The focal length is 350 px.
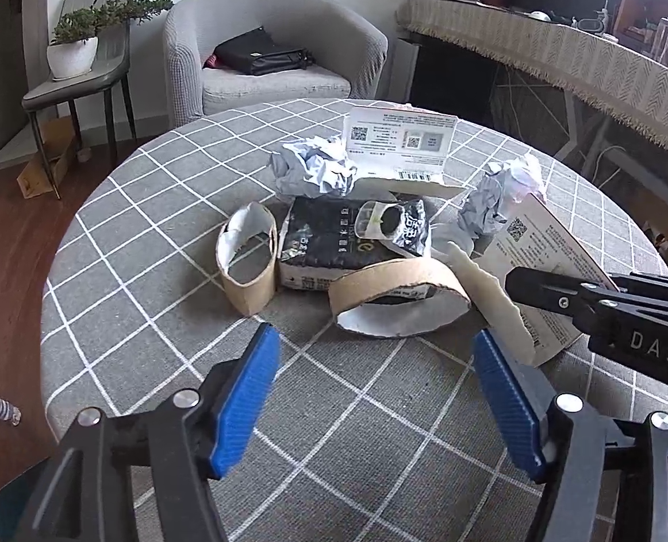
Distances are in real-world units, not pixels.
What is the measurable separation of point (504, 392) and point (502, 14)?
1.24 m

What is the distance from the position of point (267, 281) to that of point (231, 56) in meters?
1.23

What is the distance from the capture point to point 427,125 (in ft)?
0.72

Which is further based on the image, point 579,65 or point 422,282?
point 579,65

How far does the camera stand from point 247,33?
1151mm

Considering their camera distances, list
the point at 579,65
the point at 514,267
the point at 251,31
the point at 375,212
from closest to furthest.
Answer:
the point at 514,267, the point at 375,212, the point at 579,65, the point at 251,31

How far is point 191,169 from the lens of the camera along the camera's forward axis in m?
0.26

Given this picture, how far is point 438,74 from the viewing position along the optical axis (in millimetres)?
1354

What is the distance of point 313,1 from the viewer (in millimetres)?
1096

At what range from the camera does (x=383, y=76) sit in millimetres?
1576

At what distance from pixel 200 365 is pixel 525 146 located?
40.4cm

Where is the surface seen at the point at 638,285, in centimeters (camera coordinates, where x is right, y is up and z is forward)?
(15.2, -1.1, 12.9)

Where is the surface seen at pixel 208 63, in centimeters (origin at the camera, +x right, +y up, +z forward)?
(-50.0, 76.4, 111.1)

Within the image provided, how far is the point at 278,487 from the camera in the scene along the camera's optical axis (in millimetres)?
109

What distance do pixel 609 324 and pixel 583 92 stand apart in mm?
899

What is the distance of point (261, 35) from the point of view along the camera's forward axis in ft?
3.80

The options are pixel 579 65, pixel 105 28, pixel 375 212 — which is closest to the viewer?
pixel 375 212

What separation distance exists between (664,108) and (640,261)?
604 mm

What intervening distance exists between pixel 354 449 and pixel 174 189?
0.684 feet

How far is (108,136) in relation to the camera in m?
1.01

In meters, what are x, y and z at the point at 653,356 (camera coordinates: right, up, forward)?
(0.099, -0.031, 0.075)

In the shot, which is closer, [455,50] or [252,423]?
[252,423]

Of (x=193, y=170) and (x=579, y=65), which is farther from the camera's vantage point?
(x=579, y=65)
